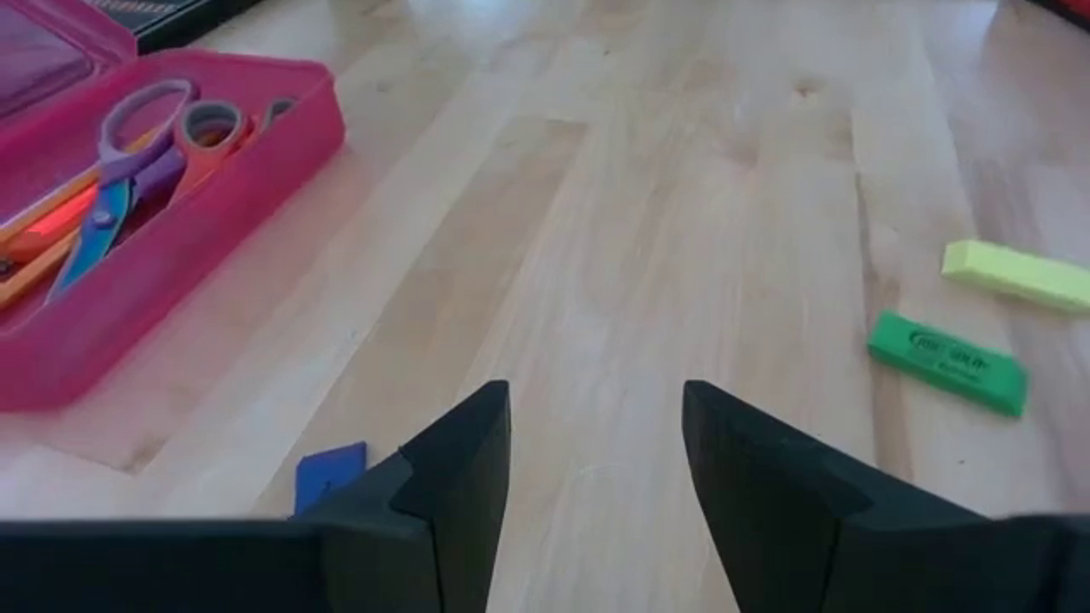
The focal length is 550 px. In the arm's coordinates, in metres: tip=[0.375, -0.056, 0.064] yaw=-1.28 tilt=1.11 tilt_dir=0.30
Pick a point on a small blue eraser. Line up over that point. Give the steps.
Small blue eraser: pixel (334, 467)
Where the gripper would land: (592, 544)
Offset right in the picture ≈ -0.082 m
Offset up in the picture ≈ 0.023 m
Picture right, in the arm's axes = (cos(yaw), sin(yaw)) = (cos(-1.28), sin(-1.28)) = (0.287, -0.958)
Picture up, in the arm's axes = (-sin(yaw), cos(yaw)) = (0.958, 0.287)
Move = offset right × picture right + offset up × picture up = -0.082 × (0.287, -0.958) + 0.023 × (0.958, 0.287) = (-0.002, 0.085) m
Goal = tip + move = (0.375, -0.056) + (-0.002, 0.085) = (0.373, 0.029) m
Distance to move = √((-0.002)² + 0.085²) = 0.085 m
Lined up already (within 0.02 m)? 0.085 ≥ 0.02, so no
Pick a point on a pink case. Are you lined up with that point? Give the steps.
Pink case: pixel (65, 338)
Where the gripper would land: (592, 544)
Offset right in the picture ≈ -0.184 m
Offset up in the picture ≈ 0.065 m
Picture right, in the arm's axes = (cos(yaw), sin(yaw)) = (cos(-1.28), sin(-1.28)) = (0.287, -0.958)
Picture up, in the arm's axes = (-sin(yaw), cos(yaw)) = (0.958, 0.287)
Move = offset right × picture right + offset up × picture up = -0.184 × (0.287, -0.958) + 0.065 × (0.958, 0.287) = (0.009, 0.195) m
Goal = tip + move = (0.375, -0.056) + (0.009, 0.195) = (0.384, 0.139) m
Distance to move = √(0.009² + 0.195²) = 0.195 m
Lined up (within 0.02 m)? 0.195 ≥ 0.02, so no
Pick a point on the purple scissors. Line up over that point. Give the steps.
Purple scissors: pixel (138, 171)
Where the gripper would land: (592, 544)
Offset right in the picture ≈ -0.225 m
Offset up in the picture ≈ 0.185 m
Picture right, in the arm's axes = (cos(yaw), sin(yaw)) = (cos(-1.28), sin(-1.28)) = (0.287, -0.958)
Picture up, in the arm's axes = (-sin(yaw), cos(yaw)) = (0.958, 0.287)
Move = offset right × picture right + offset up × picture up = -0.225 × (0.287, -0.958) + 0.185 × (0.958, 0.287) = (0.113, 0.269) m
Goal = tip + move = (0.375, -0.056) + (0.113, 0.269) = (0.488, 0.213) m
Distance to move = √(0.113² + 0.269²) = 0.292 m
Lined up already (within 0.02 m)? 0.292 ≥ 0.02, so no
